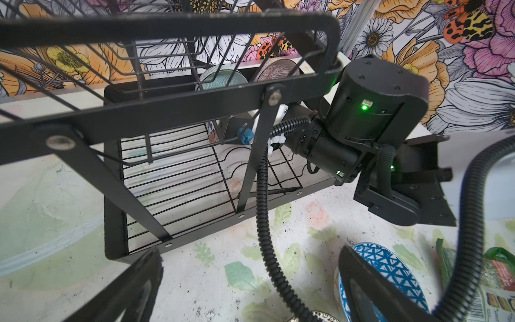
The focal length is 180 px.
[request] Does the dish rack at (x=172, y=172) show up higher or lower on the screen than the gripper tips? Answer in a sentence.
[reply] In the image, the dish rack at (x=172, y=172) appears higher than the gripper tips.
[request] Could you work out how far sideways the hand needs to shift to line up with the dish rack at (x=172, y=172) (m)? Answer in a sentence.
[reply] To line the gripper up with the dish rack, it needs to move 0.137 meters left.
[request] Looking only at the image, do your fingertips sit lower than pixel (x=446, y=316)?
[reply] No.
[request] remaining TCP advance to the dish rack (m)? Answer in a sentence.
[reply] Ignoring sideways offset, the dish rack is ahead of the fingertips along the gripper's pointing direction by 0.217 meters.
